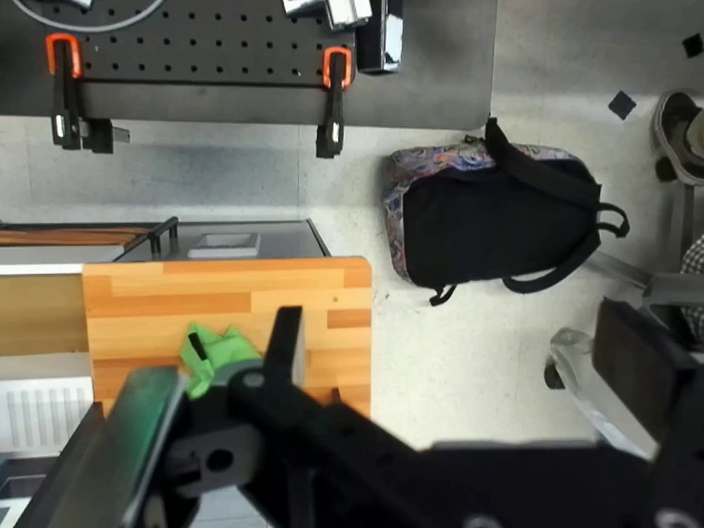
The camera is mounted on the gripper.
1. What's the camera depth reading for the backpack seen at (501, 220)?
Roughly 1.13 m.
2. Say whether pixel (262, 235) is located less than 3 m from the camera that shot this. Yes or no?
yes
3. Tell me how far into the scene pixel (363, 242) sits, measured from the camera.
Depth: 1.32 m.
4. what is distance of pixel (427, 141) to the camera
Around 1.29 m.
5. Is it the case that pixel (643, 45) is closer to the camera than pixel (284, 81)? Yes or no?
no
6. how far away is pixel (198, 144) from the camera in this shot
Pixel (198, 144) sits about 1.25 m away.
